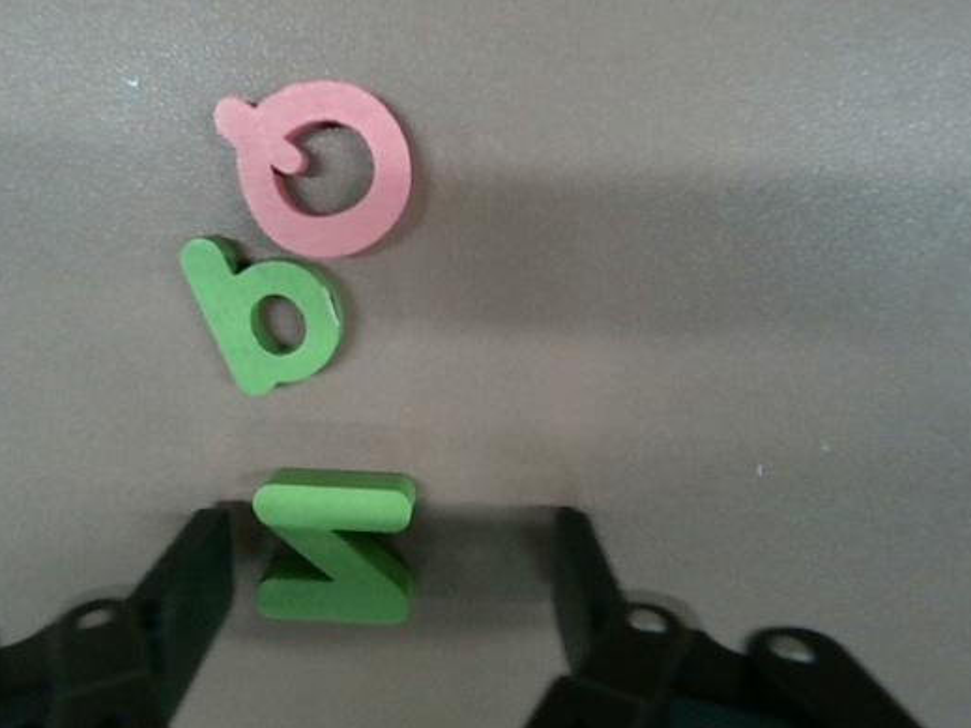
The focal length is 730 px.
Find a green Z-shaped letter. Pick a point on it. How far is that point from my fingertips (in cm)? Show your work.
Where the fingertips would meet: at (390, 566), depth ≈ 16.4 cm
Green Z-shaped letter: at (333, 547), depth ≈ 14.8 cm
Forward = object depth − fingertip depth = 14.8 − 16.4 = -1.6 cm
Right of the fingertips ≈ -1.1 cm
Down from the fingertips ≈ -1.0 cm
Straight-line distance = √(forward² + right² + down²) = √((-1.6)² + (-1.1)² + (-1.0)²) = 2.2 cm
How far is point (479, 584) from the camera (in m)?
0.16
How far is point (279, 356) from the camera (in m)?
0.14
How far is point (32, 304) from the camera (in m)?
0.15
